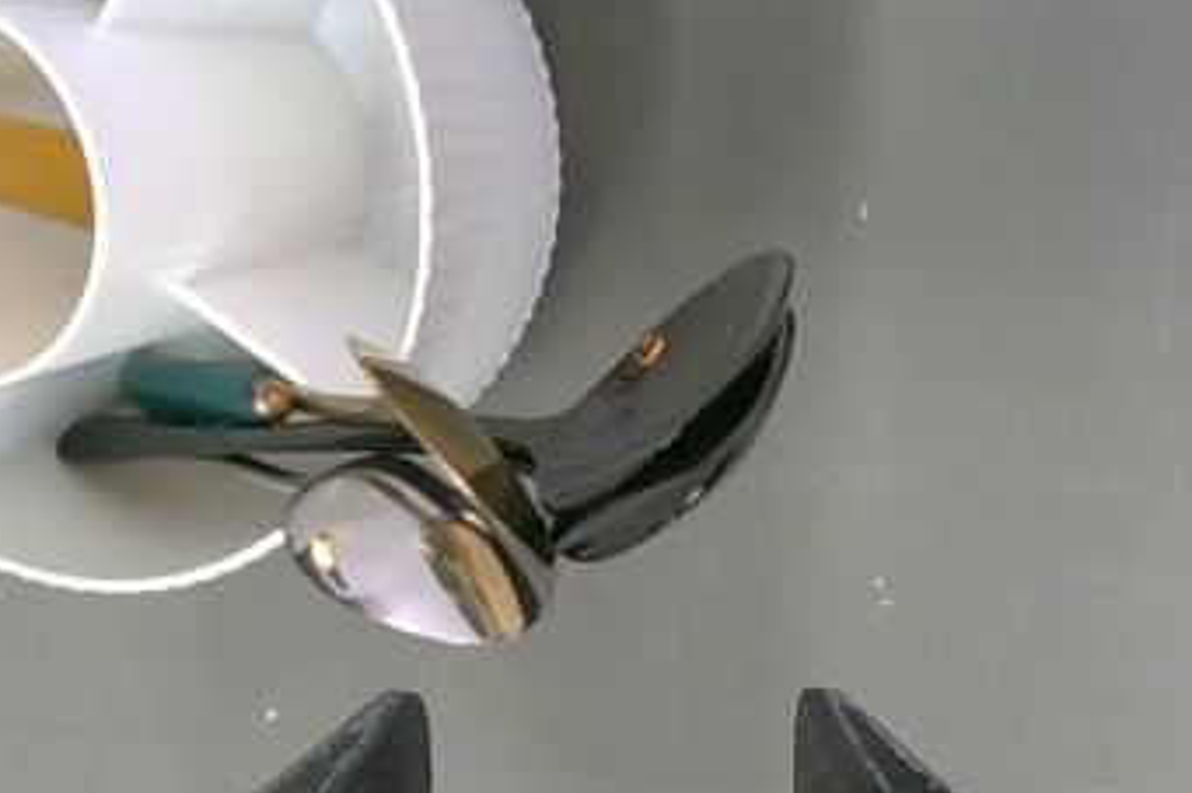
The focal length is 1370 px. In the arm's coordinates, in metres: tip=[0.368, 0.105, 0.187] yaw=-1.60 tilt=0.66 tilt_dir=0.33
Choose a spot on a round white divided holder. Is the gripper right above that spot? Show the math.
Round white divided holder: at (305, 85)
Where the gripper would land: (820, 436)
Error right in the image ≈ -0.093 m
Error up in the image ≈ 0.073 m
Image right, in the arm's axes = (cos(yaw), sin(yaw)) = (cos(-1.60), sin(-1.60)) = (-0.029, -1.000)
Image up, in the arm's axes = (-sin(yaw), cos(yaw)) = (1.000, -0.029)
Move = error right × image right + error up × image up = -0.093 × (-0.029, -1.000) + 0.073 × (1.000, -0.029) = (0.076, 0.091) m
New position = tip + move = (0.368, 0.105) + (0.076, 0.091) = (0.444, 0.196) m
Length of the move = √(0.076² + 0.091²) = 0.119 m
Lined up (within 0.02 m)? 0.119 ≥ 0.02, so no
